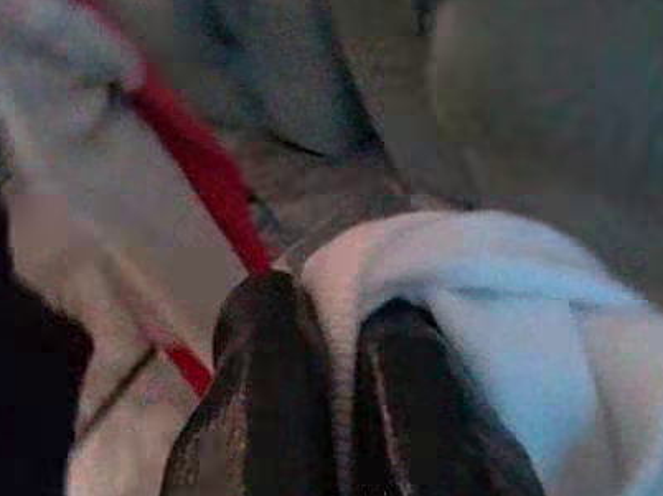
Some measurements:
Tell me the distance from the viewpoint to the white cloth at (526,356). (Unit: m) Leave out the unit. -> 0.09
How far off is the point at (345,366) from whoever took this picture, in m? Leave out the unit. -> 0.07
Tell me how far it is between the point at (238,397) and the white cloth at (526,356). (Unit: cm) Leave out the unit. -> 4
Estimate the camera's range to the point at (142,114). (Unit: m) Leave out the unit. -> 0.46
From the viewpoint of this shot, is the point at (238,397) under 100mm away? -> yep
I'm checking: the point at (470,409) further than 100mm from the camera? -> nope
